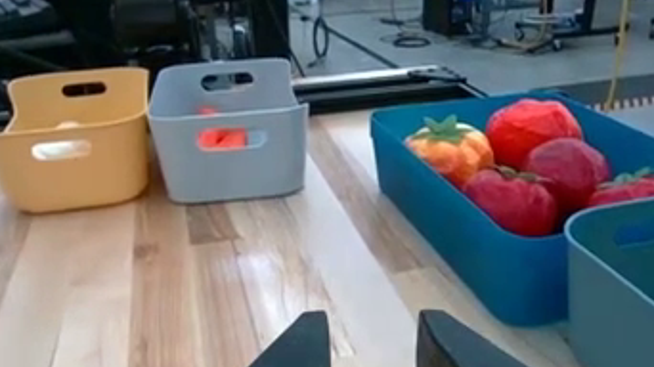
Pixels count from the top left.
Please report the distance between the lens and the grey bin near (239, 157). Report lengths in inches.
The grey bin near (239, 157) sits about 21.0 inches away.
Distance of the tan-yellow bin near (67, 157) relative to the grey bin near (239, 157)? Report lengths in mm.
Around 142 millimeters, point to point.
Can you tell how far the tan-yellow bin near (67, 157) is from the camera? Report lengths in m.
About 0.515 meters.
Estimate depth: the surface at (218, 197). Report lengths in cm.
54.8 centimeters.
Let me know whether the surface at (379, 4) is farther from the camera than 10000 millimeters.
nope
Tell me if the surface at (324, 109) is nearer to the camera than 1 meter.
yep
